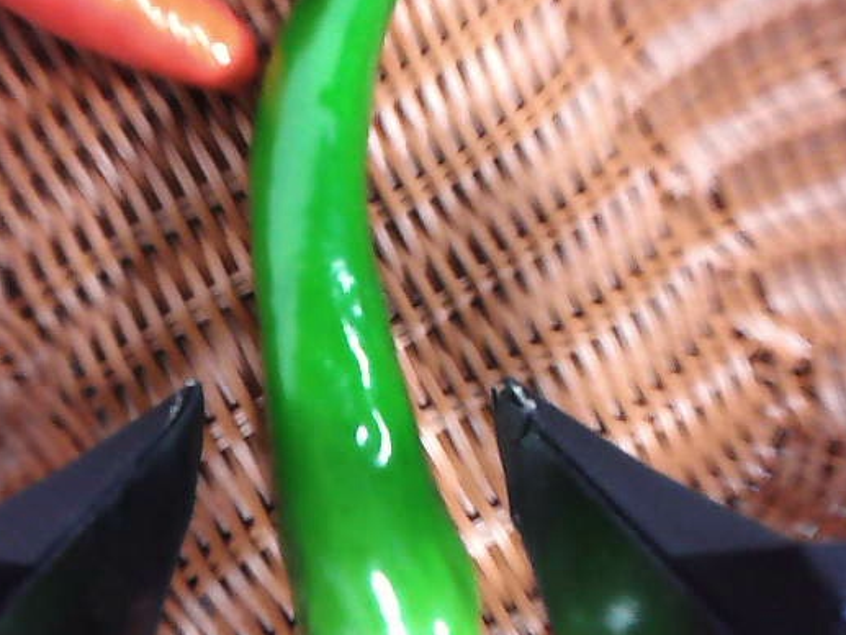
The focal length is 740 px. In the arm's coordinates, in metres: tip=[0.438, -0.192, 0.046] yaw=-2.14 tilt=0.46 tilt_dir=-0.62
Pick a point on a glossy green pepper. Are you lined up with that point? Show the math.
Glossy green pepper: at (333, 337)
Where the gripper would land: (352, 406)
Gap right in the image ≈ -0.003 m
Gap up in the image ≈ 0.012 m
Image right, in the arm's axes = (cos(yaw), sin(yaw)) = (cos(-2.14), sin(-2.14)) = (-0.539, -0.842)
Image up, in the arm's axes = (-sin(yaw), cos(yaw)) = (0.842, -0.539)
Move = gap right * image right + gap up * image up = -0.003 * (-0.539, -0.842) + 0.012 * (0.842, -0.539) = (0.012, -0.004) m
New position = tip + move = (0.438, -0.192) + (0.012, -0.004) = (0.450, -0.196) m
Length of the move = sqrt(0.012^2 + (-0.004)^2) = 0.013 m
Lined up (within 0.02 m)? 0.013 < 0.02, so yes
